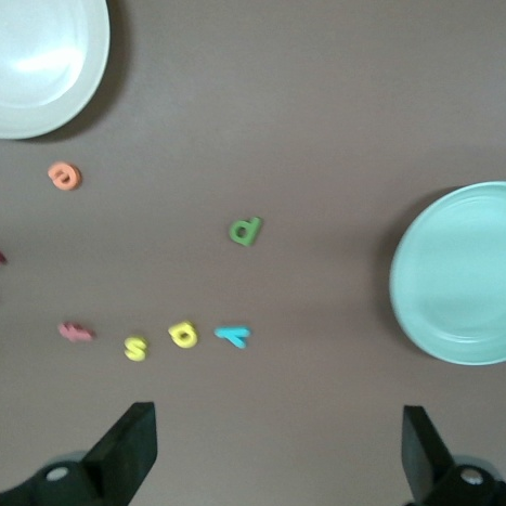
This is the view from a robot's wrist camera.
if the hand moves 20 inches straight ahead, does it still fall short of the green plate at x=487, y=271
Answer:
No.
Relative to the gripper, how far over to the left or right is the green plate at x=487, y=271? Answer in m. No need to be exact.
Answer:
0.20 metres to the right.
